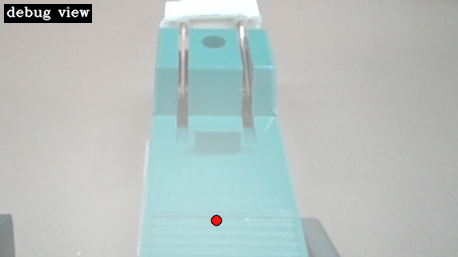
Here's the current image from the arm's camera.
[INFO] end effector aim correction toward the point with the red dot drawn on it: Right: 1.9 cm, then up: 2.3 cm
